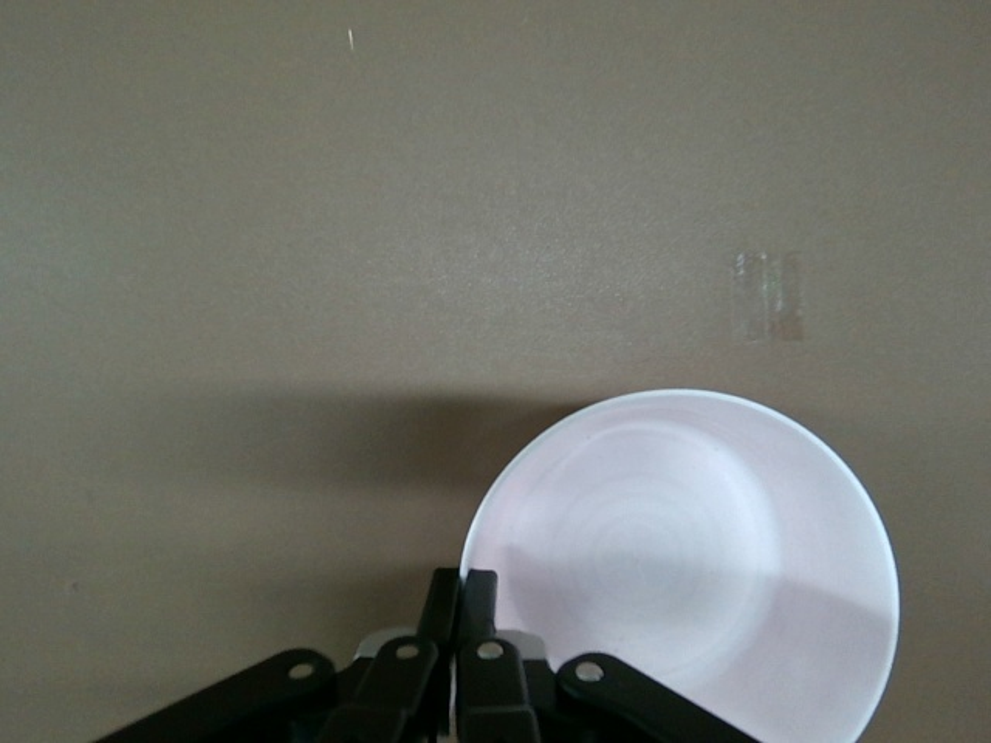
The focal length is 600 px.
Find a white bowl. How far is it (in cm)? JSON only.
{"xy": [678, 533], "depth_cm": 19.7}
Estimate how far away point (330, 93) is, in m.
0.193
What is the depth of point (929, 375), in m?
0.194
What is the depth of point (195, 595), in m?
0.204
